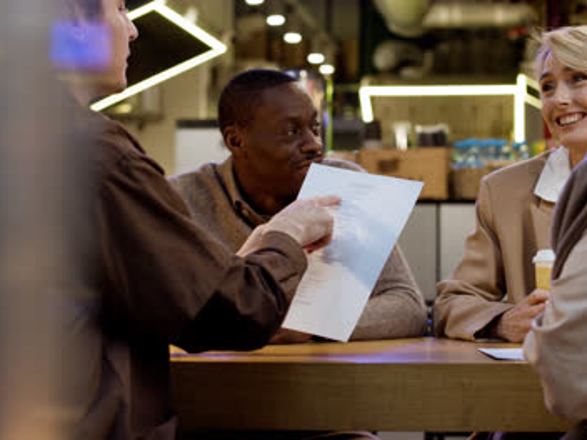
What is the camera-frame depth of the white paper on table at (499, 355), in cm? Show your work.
Opposite edges: (479, 351), (523, 351)
Actual size across the line of sight: about 8.2 cm
Size in the image = 523 - 479 = 44 px
Focal length: about 770 px
Depth = focal length * actual size / size in the image = 770 * 8.2 / 44 = 143.5 cm
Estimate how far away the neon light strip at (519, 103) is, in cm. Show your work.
Opposite edges: (521, 74), (518, 142)
Actual size across the line of sight: about 38.6 cm
Size in the image = sqrt((521 - 518)^2 + (142 - 74)^2) = 68 px
Depth = focal length * actual size / size in the image = 770 * 38.6 / 68 = 437.1 cm
